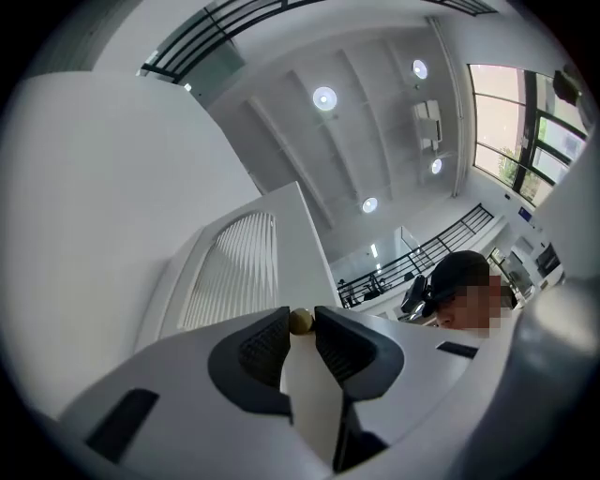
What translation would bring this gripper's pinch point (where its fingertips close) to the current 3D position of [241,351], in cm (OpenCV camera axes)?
(-3.5, -0.3, -5.9)

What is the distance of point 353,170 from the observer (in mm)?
3147

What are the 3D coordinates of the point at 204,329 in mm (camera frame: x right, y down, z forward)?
(-54, 51, 63)

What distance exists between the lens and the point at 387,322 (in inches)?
2.54

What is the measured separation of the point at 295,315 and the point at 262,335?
37mm

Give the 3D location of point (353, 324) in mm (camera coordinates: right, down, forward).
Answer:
(30, 49, 70)

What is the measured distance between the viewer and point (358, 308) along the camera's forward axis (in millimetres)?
3932

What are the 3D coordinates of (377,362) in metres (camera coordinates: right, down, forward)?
(0.030, 0.049, 0.041)

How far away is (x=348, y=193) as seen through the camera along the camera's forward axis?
11.844 feet

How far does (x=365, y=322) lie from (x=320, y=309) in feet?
0.118

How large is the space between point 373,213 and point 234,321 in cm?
468.8

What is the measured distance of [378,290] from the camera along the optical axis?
426.5 centimetres

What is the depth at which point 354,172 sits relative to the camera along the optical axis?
3.203 metres

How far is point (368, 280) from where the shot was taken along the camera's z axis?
459.3 centimetres

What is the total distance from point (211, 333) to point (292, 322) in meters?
0.060

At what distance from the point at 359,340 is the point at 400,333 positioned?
2.1cm

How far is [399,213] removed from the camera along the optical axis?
4.170m

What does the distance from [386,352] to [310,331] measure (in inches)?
2.69

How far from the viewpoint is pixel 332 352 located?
0.260 ft
